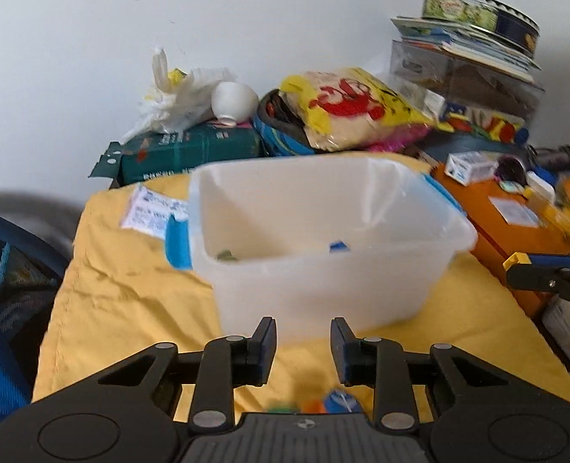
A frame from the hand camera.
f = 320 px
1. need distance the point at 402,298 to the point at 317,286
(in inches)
That's roughly 4.6 in.
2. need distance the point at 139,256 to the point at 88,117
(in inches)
That's roughly 18.3 in.
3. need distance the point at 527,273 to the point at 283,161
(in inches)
That's roughly 11.3 in.
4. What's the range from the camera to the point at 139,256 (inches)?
Maybe 15.8 in.
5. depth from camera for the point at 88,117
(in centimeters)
That's 62.0 cm.
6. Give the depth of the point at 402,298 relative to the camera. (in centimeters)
Around 32.3 cm.
